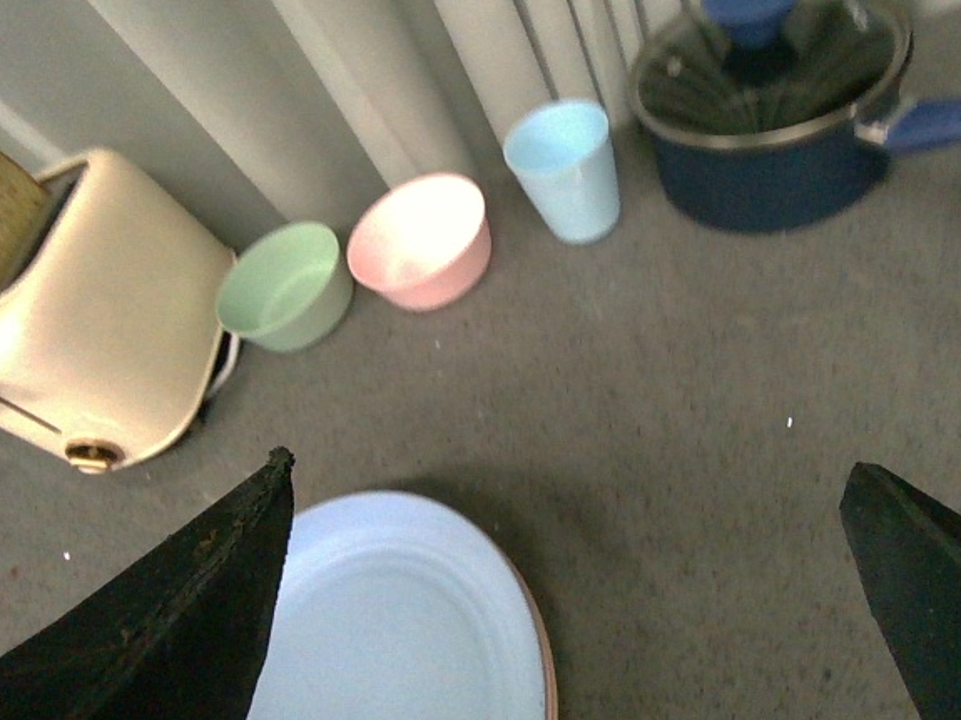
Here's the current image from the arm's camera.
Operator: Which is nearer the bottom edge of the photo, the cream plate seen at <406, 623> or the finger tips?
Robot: the cream plate seen at <406, 623>
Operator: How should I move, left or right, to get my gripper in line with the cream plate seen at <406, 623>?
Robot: left
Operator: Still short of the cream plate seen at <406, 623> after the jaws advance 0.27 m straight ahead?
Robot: no
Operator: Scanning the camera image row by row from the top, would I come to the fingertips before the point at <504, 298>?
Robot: no
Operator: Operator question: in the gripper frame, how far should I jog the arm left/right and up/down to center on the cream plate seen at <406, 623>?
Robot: left by 0.061 m, then down by 0.242 m
